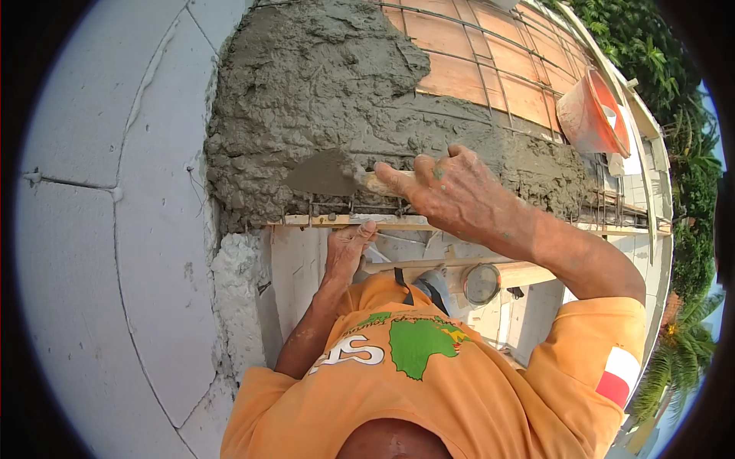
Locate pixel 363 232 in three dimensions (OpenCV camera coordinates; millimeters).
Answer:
(-19, 4, 382)

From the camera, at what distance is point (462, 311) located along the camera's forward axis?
3610 millimetres

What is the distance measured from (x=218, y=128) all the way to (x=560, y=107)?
78.2 centimetres

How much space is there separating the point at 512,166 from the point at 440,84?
218 mm

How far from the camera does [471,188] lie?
0.638ft

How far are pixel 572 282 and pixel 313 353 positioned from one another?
0.385 m

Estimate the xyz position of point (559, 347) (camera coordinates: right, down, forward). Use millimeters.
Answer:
(196, 125, 168)

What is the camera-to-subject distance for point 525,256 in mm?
182

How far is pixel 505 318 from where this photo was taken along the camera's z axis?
3.750 metres

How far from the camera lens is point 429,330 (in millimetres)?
266

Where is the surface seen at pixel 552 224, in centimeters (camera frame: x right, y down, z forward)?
(16.6, -0.5, 17.3)

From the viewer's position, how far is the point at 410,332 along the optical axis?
0.874 ft

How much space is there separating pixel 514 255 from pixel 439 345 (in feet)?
0.425

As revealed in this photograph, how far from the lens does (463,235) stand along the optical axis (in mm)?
210

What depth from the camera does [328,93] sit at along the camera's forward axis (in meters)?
0.349

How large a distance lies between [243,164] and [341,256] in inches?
8.96

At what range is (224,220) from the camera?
1.184ft
